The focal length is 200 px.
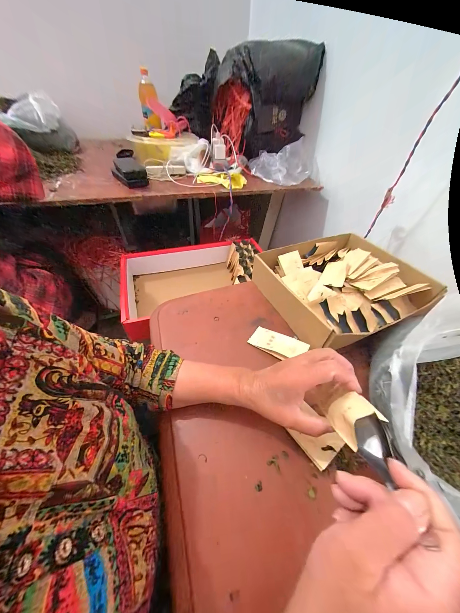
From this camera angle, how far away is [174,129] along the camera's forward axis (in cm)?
82.4

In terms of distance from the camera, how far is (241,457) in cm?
28.8

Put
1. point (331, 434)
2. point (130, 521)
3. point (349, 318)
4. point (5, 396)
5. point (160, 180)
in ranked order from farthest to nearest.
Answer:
1. point (160, 180)
2. point (349, 318)
3. point (331, 434)
4. point (130, 521)
5. point (5, 396)

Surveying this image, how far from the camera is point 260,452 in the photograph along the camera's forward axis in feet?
0.950

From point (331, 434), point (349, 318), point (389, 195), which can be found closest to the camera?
point (331, 434)

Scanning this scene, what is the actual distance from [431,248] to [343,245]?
28.2 centimetres

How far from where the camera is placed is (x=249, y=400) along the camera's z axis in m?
0.265

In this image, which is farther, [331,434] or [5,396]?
[331,434]

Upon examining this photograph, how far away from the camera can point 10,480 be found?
133mm

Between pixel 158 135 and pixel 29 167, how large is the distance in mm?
436

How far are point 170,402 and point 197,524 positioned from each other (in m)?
0.144

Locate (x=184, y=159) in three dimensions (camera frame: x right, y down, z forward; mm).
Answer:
(-167, -537, 742)

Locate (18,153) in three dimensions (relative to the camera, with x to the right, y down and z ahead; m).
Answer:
(-0.435, -0.315, 0.420)

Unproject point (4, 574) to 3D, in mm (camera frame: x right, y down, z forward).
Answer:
(-129, 153, 116)

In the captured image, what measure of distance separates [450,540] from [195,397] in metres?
0.250

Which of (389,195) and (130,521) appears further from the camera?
(389,195)

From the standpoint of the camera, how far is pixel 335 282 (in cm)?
45.4

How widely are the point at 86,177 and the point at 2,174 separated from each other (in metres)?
0.339

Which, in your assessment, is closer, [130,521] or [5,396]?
[5,396]

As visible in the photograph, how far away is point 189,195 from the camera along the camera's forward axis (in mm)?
682

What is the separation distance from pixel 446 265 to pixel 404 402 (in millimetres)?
628

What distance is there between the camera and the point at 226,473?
0.278 metres

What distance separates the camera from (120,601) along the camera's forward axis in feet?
0.511
